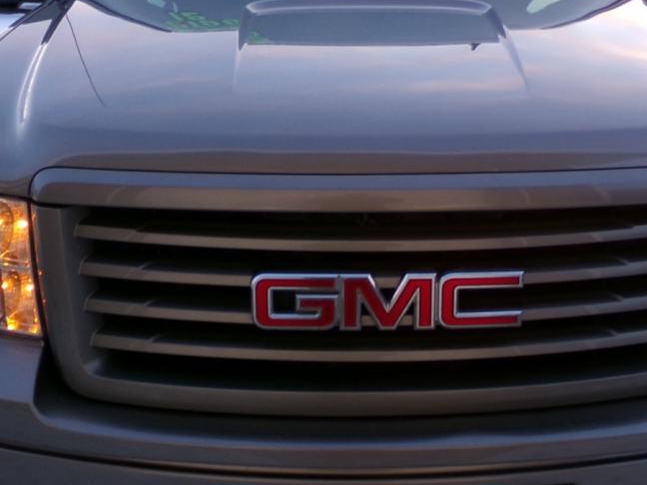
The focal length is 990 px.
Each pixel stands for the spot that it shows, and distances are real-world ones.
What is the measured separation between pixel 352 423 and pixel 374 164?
0.44m

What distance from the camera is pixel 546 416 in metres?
1.69

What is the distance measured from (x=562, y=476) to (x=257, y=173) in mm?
717

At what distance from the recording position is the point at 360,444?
1627 millimetres

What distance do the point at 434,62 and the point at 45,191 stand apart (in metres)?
0.80

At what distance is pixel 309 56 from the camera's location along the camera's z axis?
79.3 inches

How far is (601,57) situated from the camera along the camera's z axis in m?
2.05

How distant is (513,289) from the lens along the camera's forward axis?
1685mm

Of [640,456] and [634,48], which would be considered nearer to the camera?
[640,456]

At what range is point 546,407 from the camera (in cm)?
171

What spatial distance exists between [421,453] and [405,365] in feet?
0.57

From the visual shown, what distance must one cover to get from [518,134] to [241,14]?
96 centimetres

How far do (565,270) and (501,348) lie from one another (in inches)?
6.8

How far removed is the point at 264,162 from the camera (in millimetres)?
1641

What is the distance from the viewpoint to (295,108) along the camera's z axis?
5.76ft

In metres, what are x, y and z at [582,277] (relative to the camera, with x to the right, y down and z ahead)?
(0.45, 0.06, 1.68)

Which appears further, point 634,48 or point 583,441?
point 634,48

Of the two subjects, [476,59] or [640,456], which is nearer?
[640,456]

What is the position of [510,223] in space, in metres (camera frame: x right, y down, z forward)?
(0.32, -0.03, 1.67)

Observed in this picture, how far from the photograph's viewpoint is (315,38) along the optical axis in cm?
214

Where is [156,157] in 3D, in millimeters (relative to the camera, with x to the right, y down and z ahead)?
(-281, -144, 1675)
